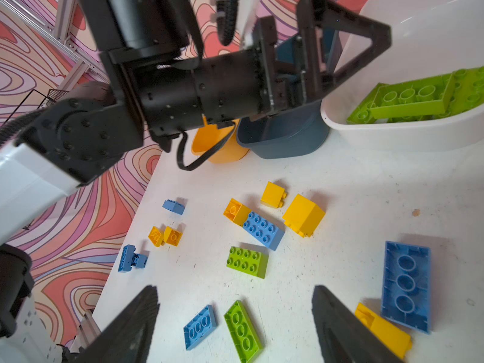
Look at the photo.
Which side of the blue lego at column 405, row 306 do I nudge, left or right, so it ends up farther from the middle of the image?

left

Listing them right to left as the camera sees them, which should I name first, the green brick at column 240, row 327 or the blue lego at column 405, row 306?

the blue lego

Hand placement for shoving the short yellow lego at column 302, row 217 toward the gripper: left or right side of it, from the camera's view?

right

If I want a cropped picture showing the blue brick at column 202, row 325 without the short yellow lego at column 302, row 217, should I cut from the left or right side?

right

If a loop walks image rows from top to bottom, which of the blue brick at column 202, row 325 or the short yellow lego at column 302, row 217 does it hit first?

the short yellow lego

